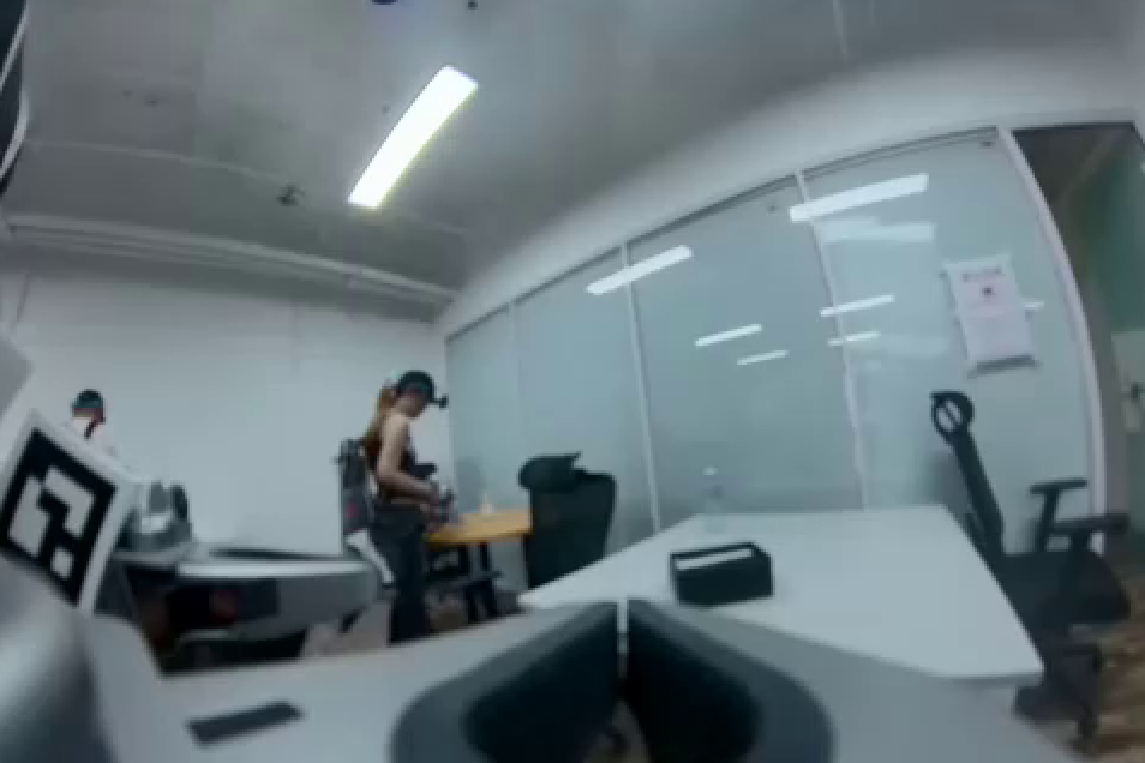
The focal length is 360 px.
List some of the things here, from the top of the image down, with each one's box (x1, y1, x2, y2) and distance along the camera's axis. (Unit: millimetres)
1. black office chair: [518, 453, 617, 588], 1402 mm
2. clear plastic bottle: [701, 465, 725, 533], 1249 mm
3. wooden desk: [427, 509, 533, 624], 1742 mm
4. black box: [670, 542, 773, 607], 673 mm

